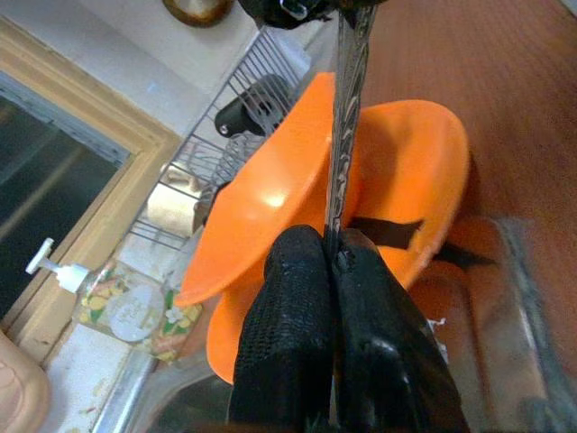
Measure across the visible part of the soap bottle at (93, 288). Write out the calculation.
Actual size ≈ 14.7 cm
Endpoints: (34, 256), (160, 324)
Size in the image = sqrt((160 - 34)^2 + (324 - 256)^2) = 143 px
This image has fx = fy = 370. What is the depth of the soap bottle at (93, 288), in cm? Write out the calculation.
Depth = focal length * actual size / size in the image = 370 * 14.7 / 143 = 38.0 cm
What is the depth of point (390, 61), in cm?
37.0
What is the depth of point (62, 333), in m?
0.466
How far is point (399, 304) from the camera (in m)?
0.064
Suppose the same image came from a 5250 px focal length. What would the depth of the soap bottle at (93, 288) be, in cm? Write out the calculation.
Depth = focal length * actual size / size in the image = 5250 * 14.7 / 143 = 539.7 cm
